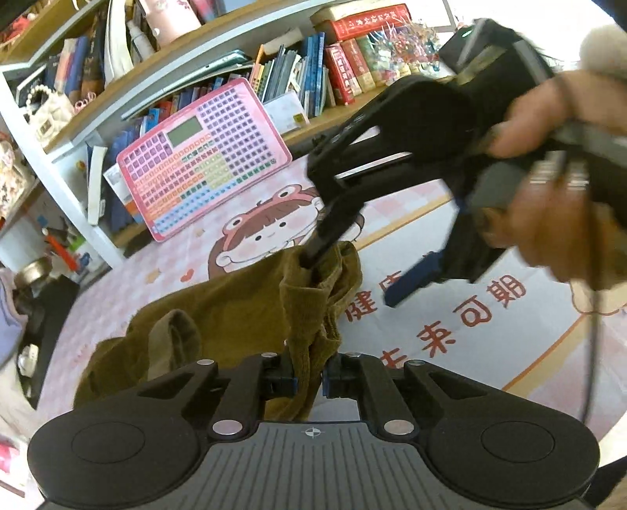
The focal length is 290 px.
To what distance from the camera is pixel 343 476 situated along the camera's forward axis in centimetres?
4.5

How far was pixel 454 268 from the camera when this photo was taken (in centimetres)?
17.3

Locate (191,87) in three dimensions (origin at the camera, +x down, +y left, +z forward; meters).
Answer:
(-0.373, 0.251, 0.472)

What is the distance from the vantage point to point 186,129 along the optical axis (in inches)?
18.97

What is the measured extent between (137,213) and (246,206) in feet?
0.899

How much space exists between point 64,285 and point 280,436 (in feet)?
2.680

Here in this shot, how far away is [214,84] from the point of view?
18.75 inches

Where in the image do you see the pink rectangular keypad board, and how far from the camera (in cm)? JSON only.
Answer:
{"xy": [204, 156], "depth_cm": 49.9}

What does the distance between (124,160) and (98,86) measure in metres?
0.189

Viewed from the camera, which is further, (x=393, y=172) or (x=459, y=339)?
(x=459, y=339)

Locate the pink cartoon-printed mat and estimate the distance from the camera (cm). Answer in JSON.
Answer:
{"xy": [489, 337], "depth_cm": 17.6}

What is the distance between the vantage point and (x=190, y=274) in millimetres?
391

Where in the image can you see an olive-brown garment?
[234,314]

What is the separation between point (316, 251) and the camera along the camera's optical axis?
0.165m

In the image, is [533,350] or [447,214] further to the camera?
[447,214]

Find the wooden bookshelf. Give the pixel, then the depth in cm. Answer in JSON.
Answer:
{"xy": [164, 51], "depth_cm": 36.0}

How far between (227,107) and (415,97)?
49.6cm

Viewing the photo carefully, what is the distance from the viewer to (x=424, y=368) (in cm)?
8.8

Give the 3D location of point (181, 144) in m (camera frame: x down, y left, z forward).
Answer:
(-0.244, 0.257, 0.487)

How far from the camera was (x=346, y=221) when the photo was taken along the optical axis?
6.13 inches

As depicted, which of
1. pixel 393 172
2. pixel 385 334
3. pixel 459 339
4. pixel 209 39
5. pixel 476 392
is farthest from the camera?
pixel 209 39
